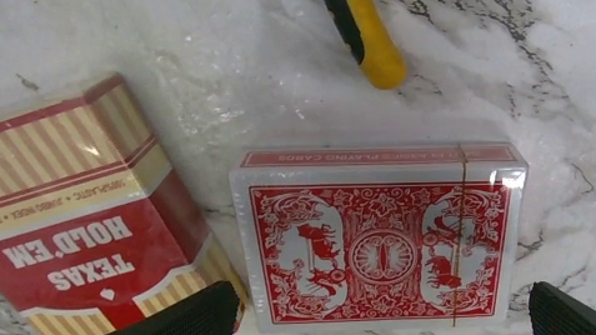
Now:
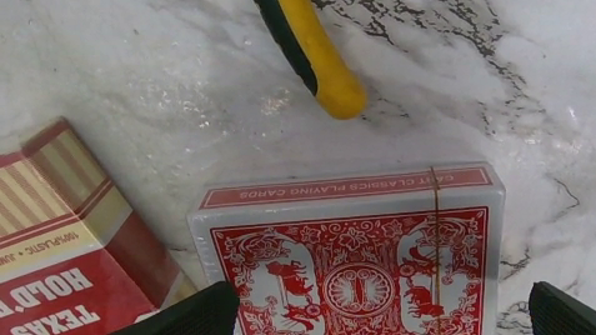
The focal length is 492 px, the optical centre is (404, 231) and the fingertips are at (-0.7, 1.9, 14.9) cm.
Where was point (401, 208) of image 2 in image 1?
[431, 177]
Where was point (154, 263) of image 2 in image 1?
[189, 219]
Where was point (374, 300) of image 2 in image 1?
[396, 268]
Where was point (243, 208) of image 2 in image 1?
[281, 168]
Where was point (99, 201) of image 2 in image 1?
[145, 154]
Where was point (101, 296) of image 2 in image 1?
[138, 246]
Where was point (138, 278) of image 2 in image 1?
[175, 231]
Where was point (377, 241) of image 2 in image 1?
[405, 209]
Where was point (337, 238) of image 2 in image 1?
[368, 203]
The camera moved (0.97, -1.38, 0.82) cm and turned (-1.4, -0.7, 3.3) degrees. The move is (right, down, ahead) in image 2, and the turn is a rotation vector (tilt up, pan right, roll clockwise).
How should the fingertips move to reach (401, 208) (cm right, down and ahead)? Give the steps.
Match in image 1: (431, 177)
Lens distortion: small
Corrected for the turn = (431, 177) rotated by (1.4, 0.7, -3.3) degrees = (434, 163)
Shift in y = 163 - 208 = -45 px
Pixels from centre = 163 - 231 = -68 px
Depth = (focal length · move down - pixels from centre · move ahead) / shift = (492 · (-1.38) - (-68) · 0.82) / (-45) = (-678.96 - (-55.76)) / (-45) = -623.2 / (-45) = 13.8 cm
Right of the camera = (x - centre x) · depth / focal length = (401 - 404) · 13.8 / 492 = -0.1 cm
Down from the camera = (y - centre y) · depth / focal length = (208 - 231) · 13.8 / 492 = -0.6 cm
From the fingertips = (right, down, depth) - fingertips = (-0.1, -0.6, 13.8) - (-0.7, 1.9, 14.9) = (0.6, -2.5, -1.1) cm
If I closed now, would that point be between the fingertips? no
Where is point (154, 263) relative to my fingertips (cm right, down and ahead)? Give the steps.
Match in image 1: (189, 219)
Lens distortion: small
Corrected for the turn = (189, 219) rotated by (1.4, 0.7, -3.3) degrees = (195, 219)
Shift in y = 219 - 263 = -44 px
Pixels from centre = 219 - 231 = -12 px
Depth = (focal length · move down - pixels from centre · move ahead) / shift = (492 · (-1.38) - (-12) · 0.82) / (-44) = (-678.96 - (-9.84)) / (-44) = -669.12 / (-44) = 15.2 cm
Right of the camera = (x - centre x) · depth / focal length = (154 - 404) · 15.2 / 492 = -7.7 cm
Down from the camera = (y - centre y) · depth / focal length = (263 - 231) · 15.2 / 492 = 1.0 cm
From the fingertips = (right, down, depth) - fingertips = (-7.7, 1.0, 15.2) - (-0.7, 1.9, 14.9) = (-7.0, -0.9, 0.3) cm
If I closed now, would that point be between the fingertips? no
